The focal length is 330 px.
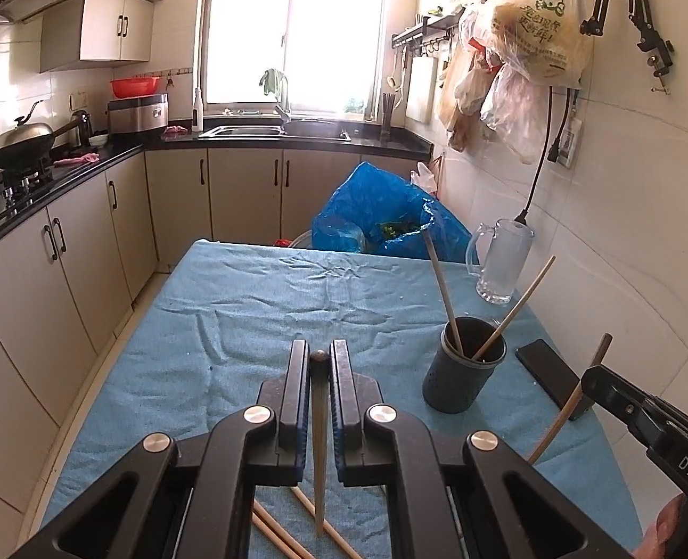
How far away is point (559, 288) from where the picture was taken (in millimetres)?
633

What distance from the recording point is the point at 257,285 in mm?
555

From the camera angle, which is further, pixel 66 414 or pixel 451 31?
pixel 451 31

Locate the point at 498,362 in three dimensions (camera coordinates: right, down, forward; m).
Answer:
(0.172, 0.092, 0.327)

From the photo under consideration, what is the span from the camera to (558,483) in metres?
0.28

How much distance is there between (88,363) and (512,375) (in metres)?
1.42

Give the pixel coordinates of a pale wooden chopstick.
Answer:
(319, 467)

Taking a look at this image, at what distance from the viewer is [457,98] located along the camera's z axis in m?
0.90

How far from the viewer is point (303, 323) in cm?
49.0

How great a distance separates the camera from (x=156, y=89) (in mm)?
1499

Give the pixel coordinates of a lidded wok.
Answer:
[21,143]

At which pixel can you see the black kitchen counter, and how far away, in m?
(73, 164), 0.937 m

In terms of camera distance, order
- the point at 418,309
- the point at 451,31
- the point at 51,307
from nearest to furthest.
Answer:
1. the point at 418,309
2. the point at 51,307
3. the point at 451,31

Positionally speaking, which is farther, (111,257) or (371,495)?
(111,257)

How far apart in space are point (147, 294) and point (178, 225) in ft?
1.39

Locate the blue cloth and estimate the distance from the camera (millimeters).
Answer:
(243, 313), 488 millimeters

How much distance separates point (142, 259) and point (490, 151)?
1.67 meters

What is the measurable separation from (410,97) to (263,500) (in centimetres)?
187.1

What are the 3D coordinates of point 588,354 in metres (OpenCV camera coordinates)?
(0.504, 0.157, 0.519)

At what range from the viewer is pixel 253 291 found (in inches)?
21.16

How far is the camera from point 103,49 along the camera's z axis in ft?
3.22
